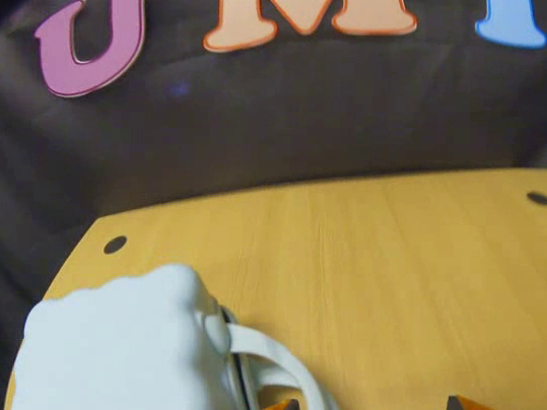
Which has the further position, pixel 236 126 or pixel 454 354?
pixel 236 126

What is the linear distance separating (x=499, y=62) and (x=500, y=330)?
20.79 inches

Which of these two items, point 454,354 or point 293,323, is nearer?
point 454,354

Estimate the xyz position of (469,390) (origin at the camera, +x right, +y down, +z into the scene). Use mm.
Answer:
(180, 200, 220)

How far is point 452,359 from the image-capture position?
10.07 inches

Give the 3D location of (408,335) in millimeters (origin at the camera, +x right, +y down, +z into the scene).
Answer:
(141, 158, 299)

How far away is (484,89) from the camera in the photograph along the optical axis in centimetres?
47.9

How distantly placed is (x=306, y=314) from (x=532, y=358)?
27.0cm

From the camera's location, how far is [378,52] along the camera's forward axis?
0.474m

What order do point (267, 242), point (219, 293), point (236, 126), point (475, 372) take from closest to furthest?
point (475, 372), point (219, 293), point (267, 242), point (236, 126)

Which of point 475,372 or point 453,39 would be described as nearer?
point 475,372

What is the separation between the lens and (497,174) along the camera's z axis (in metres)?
0.568

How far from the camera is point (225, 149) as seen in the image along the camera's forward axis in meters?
0.612

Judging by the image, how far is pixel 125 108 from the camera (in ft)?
1.824

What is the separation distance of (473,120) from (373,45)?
250 millimetres

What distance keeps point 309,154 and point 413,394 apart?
1.599 feet

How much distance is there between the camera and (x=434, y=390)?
9.16 inches

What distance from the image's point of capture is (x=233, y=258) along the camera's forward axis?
1.597 feet

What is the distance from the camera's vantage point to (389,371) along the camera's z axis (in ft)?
0.875

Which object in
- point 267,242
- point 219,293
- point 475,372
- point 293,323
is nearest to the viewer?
point 475,372

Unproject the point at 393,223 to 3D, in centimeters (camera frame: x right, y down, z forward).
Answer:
(18.6, 3.1, 48.2)

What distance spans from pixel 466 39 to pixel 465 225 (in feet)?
1.259

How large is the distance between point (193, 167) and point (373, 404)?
22.02 inches
